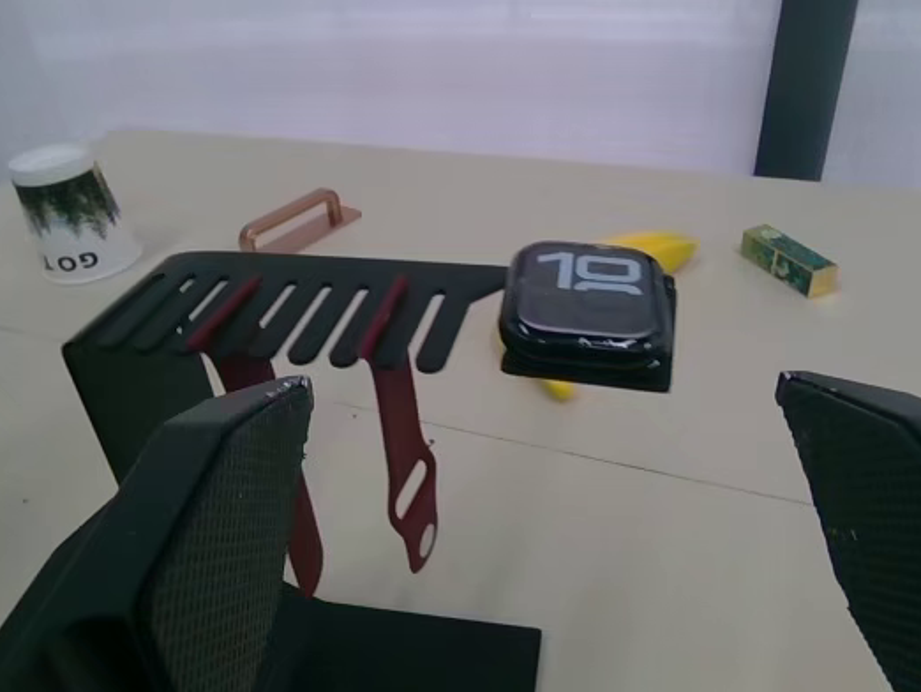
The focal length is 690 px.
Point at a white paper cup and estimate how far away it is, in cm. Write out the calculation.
Location: (69, 214)
Endpoints: (38, 148), (102, 277)
Size in pixels = √((102 - 38)² + (277 - 148)²) = 144 px
Real size ≈ 10.8 cm
Depth = focal length · real size / size in pixels = 690 · 10.8 / 144 = 51.8 cm
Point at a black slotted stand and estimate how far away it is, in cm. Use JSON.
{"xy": [290, 306], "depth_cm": 17.7}
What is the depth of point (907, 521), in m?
0.074
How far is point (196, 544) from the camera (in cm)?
6.5
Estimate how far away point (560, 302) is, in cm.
13.9
